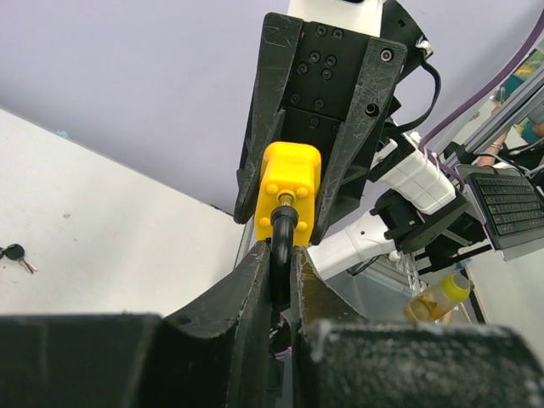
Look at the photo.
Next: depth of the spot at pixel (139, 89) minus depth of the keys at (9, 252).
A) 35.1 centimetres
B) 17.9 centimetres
B)
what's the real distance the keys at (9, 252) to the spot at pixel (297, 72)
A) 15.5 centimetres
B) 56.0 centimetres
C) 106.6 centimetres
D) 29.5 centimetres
B)
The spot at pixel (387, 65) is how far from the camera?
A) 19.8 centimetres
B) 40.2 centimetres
A)
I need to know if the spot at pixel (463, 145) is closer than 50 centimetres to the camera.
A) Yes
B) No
B)
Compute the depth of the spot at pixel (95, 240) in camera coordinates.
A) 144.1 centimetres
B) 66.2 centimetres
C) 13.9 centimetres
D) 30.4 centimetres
B)
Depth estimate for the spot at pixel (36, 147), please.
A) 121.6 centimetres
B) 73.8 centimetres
B)
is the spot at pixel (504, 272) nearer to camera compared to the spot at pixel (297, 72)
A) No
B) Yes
A)
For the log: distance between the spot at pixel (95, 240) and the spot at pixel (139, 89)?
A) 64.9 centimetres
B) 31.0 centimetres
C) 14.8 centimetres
B)
